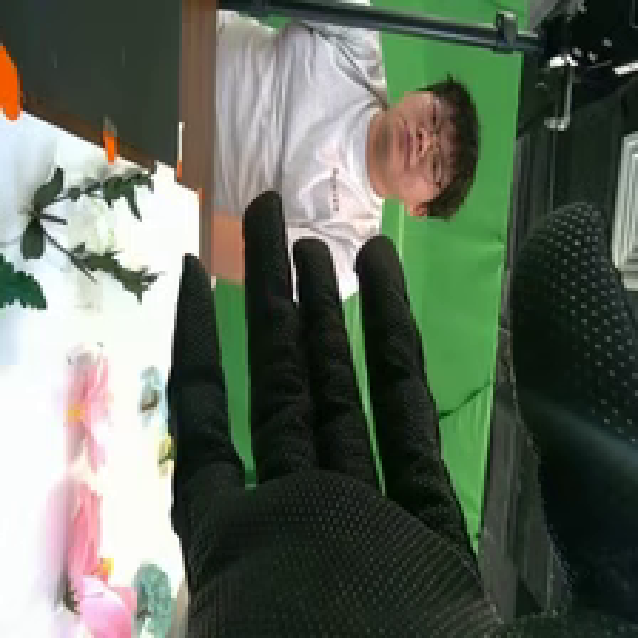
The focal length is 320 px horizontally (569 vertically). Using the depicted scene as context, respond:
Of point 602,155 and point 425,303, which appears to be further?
point 602,155

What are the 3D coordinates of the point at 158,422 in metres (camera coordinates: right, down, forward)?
(-0.174, 0.063, 0.340)

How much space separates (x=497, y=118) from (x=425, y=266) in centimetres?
45.6

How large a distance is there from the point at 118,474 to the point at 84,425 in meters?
0.054

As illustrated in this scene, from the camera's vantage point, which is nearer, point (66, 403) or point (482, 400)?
point (66, 403)

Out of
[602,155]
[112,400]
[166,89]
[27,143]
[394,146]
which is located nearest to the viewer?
[27,143]

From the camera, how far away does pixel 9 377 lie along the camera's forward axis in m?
0.171

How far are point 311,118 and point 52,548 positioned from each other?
0.678 metres

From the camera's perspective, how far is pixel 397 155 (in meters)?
0.746

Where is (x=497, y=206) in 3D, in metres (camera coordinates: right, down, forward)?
(0.745, -0.265, 1.364)

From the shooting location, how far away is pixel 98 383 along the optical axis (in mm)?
213

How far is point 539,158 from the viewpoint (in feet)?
7.617

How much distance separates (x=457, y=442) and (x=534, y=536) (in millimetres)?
1196

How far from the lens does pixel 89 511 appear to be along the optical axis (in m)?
0.227

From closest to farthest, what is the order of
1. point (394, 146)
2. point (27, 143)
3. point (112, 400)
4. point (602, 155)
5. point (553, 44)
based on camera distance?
point (27, 143)
point (112, 400)
point (553, 44)
point (394, 146)
point (602, 155)

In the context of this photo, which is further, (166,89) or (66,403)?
(166,89)

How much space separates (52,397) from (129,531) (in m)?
0.125

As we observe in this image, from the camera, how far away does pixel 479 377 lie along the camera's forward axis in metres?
1.404

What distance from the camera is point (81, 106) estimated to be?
21.3 cm

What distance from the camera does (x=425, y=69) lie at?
51.64 inches

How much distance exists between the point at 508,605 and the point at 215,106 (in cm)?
274.0

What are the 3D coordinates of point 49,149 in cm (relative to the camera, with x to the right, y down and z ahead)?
(-16.2, -5.6, 18.9)

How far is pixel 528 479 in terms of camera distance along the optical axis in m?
2.205
